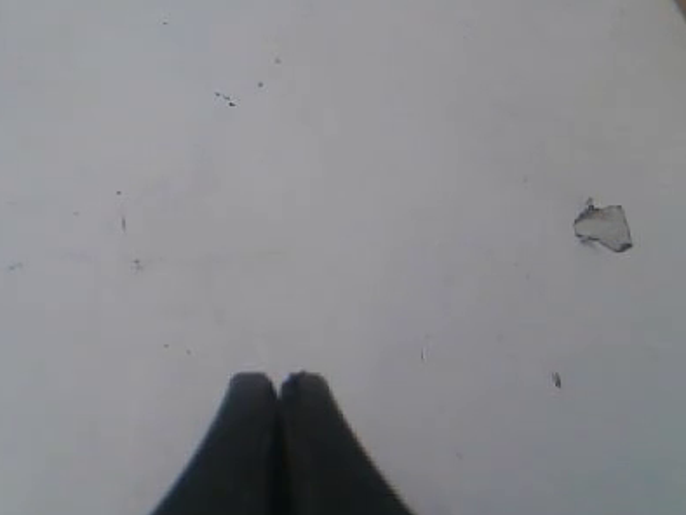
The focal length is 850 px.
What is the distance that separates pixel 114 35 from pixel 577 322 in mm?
203

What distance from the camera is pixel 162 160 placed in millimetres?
297

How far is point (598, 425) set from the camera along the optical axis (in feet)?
0.91

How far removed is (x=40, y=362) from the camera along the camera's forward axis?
244mm

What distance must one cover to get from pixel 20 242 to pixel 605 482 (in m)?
0.19

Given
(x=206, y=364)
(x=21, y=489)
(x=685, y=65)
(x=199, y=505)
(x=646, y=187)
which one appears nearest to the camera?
(x=199, y=505)

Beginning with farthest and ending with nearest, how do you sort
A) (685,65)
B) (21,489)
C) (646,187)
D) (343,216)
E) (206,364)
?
(685,65) → (646,187) → (343,216) → (206,364) → (21,489)

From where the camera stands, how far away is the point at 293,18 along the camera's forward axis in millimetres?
359

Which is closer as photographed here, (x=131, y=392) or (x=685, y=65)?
(x=131, y=392)

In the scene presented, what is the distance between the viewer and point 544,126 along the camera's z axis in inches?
13.91

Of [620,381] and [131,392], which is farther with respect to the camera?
[620,381]

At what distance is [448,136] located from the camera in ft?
1.11

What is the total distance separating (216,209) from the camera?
0.954ft

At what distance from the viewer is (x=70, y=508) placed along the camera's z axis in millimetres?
224

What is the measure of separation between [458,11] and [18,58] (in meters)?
0.19

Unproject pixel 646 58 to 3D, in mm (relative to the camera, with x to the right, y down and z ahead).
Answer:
(135, -90, 395)

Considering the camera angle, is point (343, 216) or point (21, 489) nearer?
point (21, 489)

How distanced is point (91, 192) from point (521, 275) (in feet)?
0.49

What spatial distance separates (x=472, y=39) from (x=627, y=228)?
10.8 cm

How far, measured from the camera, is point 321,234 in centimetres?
29.5

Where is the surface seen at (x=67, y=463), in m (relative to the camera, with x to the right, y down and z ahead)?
(-0.074, 0.056, 0.230)

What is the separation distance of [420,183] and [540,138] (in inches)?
2.41

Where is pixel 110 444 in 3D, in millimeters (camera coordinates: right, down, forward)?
(-64, 52, 236)
